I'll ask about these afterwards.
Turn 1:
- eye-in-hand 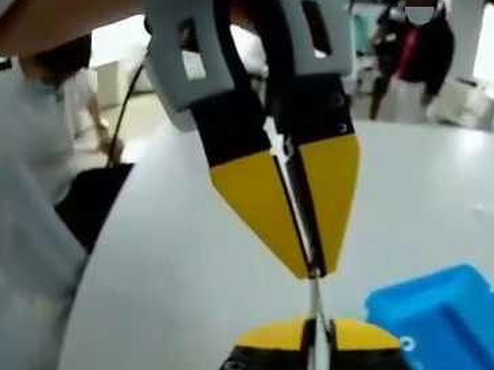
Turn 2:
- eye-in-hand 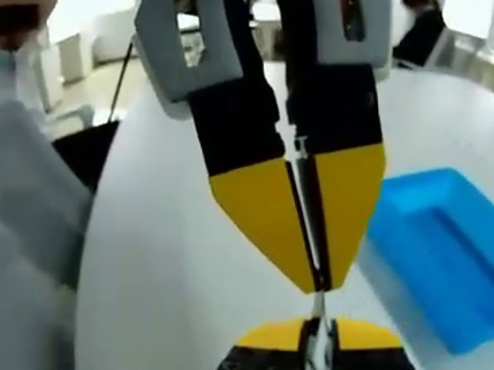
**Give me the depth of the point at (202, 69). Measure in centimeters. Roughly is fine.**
8

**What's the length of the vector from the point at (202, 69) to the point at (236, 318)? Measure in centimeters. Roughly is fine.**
19

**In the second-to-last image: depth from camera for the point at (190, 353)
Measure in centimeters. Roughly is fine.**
22

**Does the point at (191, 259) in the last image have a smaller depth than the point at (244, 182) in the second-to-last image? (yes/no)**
No

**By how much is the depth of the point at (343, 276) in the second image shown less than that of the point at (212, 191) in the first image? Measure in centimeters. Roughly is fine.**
35

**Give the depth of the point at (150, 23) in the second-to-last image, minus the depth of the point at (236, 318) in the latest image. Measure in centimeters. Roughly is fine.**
-11

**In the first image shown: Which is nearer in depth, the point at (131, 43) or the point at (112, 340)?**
point at (112, 340)

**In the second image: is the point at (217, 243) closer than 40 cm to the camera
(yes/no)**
Yes

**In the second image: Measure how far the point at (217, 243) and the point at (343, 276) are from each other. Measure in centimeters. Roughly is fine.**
19

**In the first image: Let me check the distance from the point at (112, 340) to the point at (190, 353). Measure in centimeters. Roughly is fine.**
8

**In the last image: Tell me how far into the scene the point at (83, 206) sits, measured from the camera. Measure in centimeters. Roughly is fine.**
30

